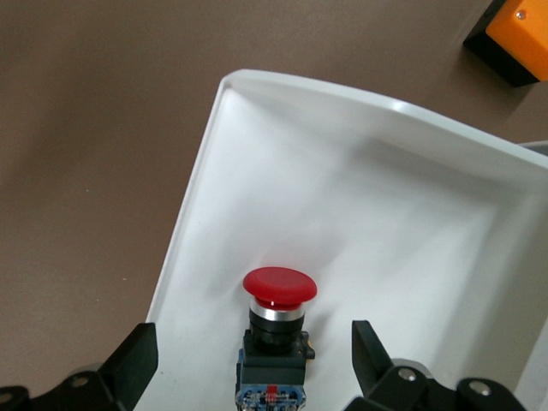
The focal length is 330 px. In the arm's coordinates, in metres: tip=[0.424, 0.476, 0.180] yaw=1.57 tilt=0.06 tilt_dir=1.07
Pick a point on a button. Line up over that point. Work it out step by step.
Button: pixel (276, 330)
Going straight down, the gripper lands at: (254, 325)
Error right in the picture ≈ 0.011 m
Error up in the picture ≈ -0.001 m
Picture right, in the arm's axes = (cos(yaw), sin(yaw)) = (cos(1.57), sin(1.57)) = (0.001, 1.000)
Picture up, in the arm's axes = (-sin(yaw), cos(yaw)) = (-1.000, 0.001)
Move = error right · picture right + error up · picture up = 0.011 · (0.001, 1.000) + (-0.001) · (-1.000, 0.001) = (0.001, 0.011) m
Goal = tip + move = (0.424, 0.476) + (0.001, 0.011) = (0.425, 0.487) m
Distance to move = √(0.001² + 0.011²) = 0.011 m
Lined up already (within 0.02 m)? 0.011 < 0.02, so yes
